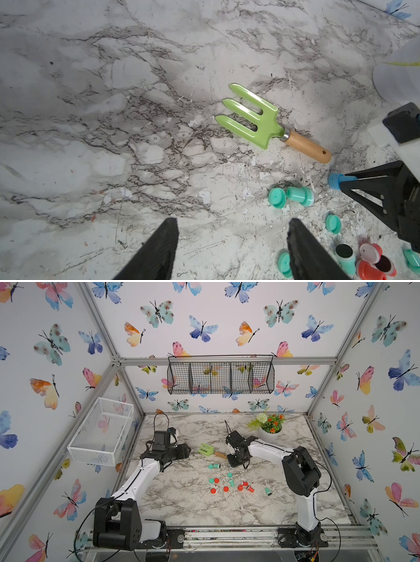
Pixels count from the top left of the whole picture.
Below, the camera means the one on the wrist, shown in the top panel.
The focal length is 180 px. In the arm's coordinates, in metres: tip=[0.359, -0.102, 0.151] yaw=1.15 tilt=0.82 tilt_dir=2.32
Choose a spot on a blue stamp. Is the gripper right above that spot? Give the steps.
Blue stamp: at (334, 180)
Going straight down, the gripper lands at: (186, 197)
Error right in the picture ≈ 0.227 m
Error up in the picture ≈ 0.017 m
Picture right, in the arm's axes = (cos(yaw), sin(yaw)) = (cos(1.15), sin(1.15)) = (0.408, 0.913)
Picture up, in the arm's axes = (-sin(yaw), cos(yaw)) = (-0.913, 0.408)
Move = error right × picture right + error up × picture up = 0.227 × (0.408, 0.913) + 0.017 × (-0.913, 0.408) = (0.077, 0.214) m
Goal = tip + move = (0.359, -0.102) + (0.077, 0.214) = (0.436, 0.112) m
Distance to move = √(0.077² + 0.214²) = 0.227 m
Lined up (within 0.02 m)? 0.227 ≥ 0.02, so no
